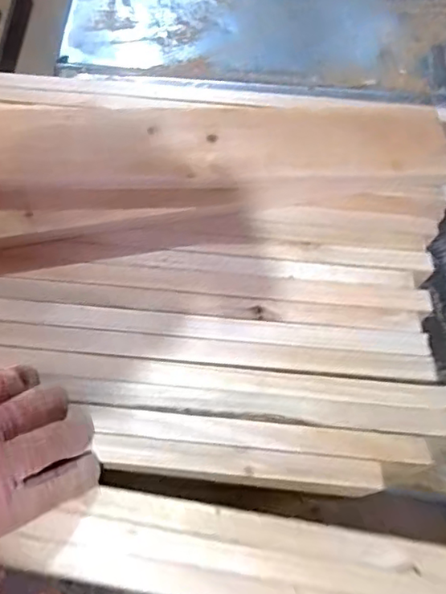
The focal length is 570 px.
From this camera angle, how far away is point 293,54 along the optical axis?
28.66 inches

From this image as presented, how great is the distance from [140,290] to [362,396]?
0.633 ft

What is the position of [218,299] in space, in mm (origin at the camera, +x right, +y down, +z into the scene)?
(-6, -1, 489)

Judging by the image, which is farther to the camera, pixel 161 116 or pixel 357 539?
pixel 161 116

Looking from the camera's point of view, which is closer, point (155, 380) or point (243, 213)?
point (155, 380)

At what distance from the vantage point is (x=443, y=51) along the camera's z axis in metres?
0.755

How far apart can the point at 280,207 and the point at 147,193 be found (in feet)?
0.402

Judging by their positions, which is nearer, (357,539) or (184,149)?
(357,539)

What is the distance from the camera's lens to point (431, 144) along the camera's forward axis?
1.727 feet

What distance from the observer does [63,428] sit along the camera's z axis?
1.364 ft

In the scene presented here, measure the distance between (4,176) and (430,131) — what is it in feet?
1.268

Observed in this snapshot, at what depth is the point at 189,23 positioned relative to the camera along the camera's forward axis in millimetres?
726

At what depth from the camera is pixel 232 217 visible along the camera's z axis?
508mm

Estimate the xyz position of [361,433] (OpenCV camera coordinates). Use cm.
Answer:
(10.0, 9.7, 46.7)

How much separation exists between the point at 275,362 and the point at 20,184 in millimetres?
260

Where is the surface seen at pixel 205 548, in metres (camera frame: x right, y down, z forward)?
(-0.015, 0.165, 0.421)

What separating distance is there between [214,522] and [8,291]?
0.769 feet

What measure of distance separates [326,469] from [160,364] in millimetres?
143

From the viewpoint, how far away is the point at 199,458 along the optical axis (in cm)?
44.3

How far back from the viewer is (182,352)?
0.468m

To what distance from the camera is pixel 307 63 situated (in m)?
0.724
